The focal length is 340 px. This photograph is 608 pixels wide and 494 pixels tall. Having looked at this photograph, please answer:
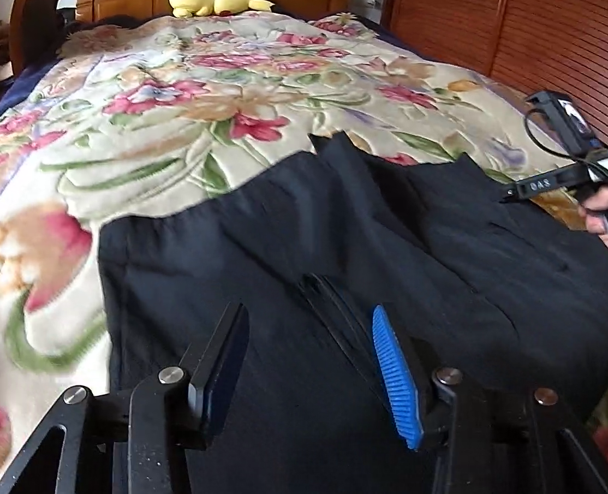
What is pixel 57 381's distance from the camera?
16.7 centimetres

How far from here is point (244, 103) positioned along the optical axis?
0.53 meters

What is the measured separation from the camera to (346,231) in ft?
0.87

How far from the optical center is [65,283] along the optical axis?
0.739 ft

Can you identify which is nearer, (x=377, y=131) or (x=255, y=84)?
(x=377, y=131)

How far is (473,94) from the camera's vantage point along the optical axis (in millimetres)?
654

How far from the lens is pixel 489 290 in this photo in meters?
0.24

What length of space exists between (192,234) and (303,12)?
1.72m

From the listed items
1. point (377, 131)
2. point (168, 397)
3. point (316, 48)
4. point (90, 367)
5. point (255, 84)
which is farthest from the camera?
point (316, 48)

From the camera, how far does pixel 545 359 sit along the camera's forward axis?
0.19 m

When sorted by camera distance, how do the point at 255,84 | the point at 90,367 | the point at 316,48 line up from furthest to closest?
the point at 316,48, the point at 255,84, the point at 90,367

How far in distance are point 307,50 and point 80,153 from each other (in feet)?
2.59

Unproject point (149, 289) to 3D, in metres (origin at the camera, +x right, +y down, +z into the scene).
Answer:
(-0.105, 0.030, 0.213)

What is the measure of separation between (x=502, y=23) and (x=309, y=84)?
2.607ft

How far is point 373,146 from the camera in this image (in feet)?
1.47

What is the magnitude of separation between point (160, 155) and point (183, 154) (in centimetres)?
2.9

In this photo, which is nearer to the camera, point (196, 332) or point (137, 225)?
point (196, 332)

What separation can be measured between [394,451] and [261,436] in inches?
2.79

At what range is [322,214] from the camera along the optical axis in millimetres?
273

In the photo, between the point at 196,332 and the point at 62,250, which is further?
the point at 62,250

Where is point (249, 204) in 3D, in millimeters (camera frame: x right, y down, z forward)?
(-47, -36, 287)

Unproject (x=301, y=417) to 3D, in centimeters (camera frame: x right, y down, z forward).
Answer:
(-0.2, 9.2, 16.6)

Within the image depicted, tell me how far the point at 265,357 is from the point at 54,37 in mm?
1478
